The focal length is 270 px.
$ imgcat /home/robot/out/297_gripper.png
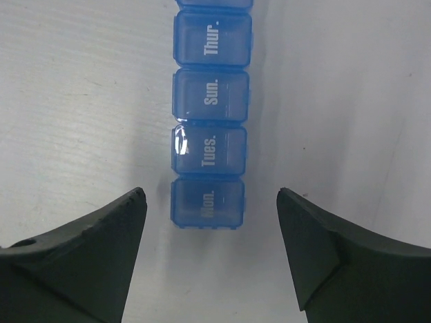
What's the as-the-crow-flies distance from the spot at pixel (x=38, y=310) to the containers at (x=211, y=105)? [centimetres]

10.7

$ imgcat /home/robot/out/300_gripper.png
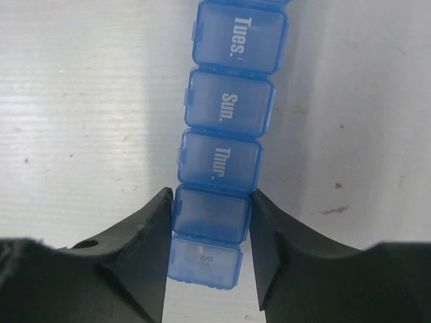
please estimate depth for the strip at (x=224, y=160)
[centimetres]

12.9

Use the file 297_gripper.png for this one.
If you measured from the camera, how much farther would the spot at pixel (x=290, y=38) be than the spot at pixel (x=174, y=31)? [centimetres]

2.2

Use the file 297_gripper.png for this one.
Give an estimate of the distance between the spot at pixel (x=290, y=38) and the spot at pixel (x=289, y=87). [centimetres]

2.9

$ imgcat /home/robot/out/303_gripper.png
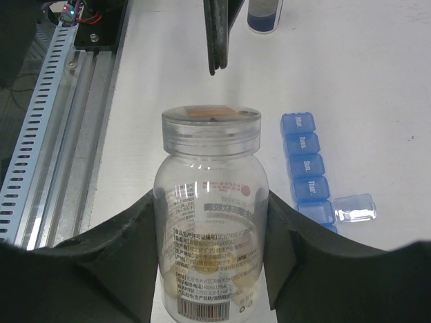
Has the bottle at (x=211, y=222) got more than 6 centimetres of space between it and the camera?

yes

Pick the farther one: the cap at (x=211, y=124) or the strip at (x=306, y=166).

strip

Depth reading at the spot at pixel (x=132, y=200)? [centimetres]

33.2

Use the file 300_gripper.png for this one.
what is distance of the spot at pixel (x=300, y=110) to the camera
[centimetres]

15.0

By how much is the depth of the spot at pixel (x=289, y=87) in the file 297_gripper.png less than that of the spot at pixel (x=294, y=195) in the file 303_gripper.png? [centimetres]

14.9

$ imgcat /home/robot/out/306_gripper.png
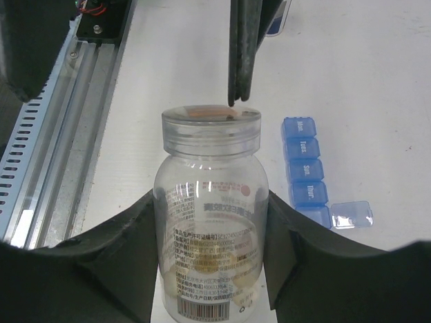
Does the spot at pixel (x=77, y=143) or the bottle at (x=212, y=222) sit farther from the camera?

spot at pixel (x=77, y=143)

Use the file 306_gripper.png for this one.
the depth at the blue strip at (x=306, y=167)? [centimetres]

31.9

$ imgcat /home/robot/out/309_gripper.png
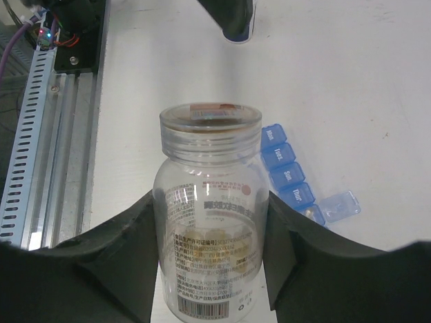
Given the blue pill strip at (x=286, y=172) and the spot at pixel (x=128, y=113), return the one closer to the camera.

blue pill strip at (x=286, y=172)

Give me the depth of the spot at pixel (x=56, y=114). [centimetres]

40.8

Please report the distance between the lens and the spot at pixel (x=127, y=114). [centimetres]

39.9

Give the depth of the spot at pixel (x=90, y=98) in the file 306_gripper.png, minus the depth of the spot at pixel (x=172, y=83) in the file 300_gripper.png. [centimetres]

23.5

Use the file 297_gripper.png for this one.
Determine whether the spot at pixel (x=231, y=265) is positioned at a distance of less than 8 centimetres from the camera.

no

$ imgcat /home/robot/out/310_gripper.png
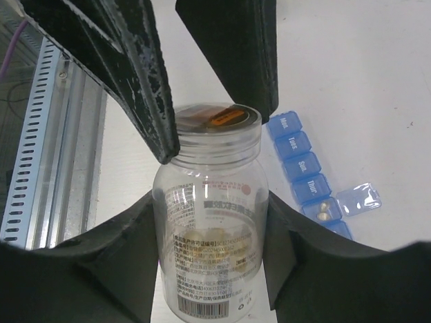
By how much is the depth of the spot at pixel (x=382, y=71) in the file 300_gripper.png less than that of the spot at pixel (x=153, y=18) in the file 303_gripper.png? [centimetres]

30.6

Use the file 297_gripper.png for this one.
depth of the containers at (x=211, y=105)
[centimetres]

13.9

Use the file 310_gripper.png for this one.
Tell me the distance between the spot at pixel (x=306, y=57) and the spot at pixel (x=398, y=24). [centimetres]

14.7

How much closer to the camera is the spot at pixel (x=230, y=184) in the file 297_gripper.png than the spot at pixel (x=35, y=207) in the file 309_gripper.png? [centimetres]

21.4

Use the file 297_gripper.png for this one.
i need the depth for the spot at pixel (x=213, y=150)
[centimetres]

14.2

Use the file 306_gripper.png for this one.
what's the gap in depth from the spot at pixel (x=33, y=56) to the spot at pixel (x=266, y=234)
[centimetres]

2.5

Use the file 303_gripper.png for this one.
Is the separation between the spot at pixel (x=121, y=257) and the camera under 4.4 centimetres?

no

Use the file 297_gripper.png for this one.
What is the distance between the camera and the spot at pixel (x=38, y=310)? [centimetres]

6.3

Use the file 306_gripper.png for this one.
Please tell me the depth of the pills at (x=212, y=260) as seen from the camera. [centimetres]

10.3

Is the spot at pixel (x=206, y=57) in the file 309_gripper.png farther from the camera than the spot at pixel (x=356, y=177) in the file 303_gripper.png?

yes

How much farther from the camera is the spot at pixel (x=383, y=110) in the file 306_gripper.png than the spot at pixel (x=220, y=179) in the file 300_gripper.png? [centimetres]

24.4

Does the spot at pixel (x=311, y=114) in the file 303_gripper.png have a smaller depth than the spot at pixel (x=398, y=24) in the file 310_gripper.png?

yes

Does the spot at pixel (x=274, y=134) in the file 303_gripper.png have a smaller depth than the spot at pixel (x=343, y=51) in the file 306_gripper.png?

yes

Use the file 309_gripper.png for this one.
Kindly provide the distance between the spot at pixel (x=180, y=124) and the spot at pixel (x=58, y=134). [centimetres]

37.9

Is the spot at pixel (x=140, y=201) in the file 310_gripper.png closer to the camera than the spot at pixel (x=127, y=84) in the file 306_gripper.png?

yes

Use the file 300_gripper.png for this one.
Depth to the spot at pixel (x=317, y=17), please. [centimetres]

13.7

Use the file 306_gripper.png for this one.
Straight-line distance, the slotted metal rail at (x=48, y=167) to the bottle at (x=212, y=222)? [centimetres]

32.6

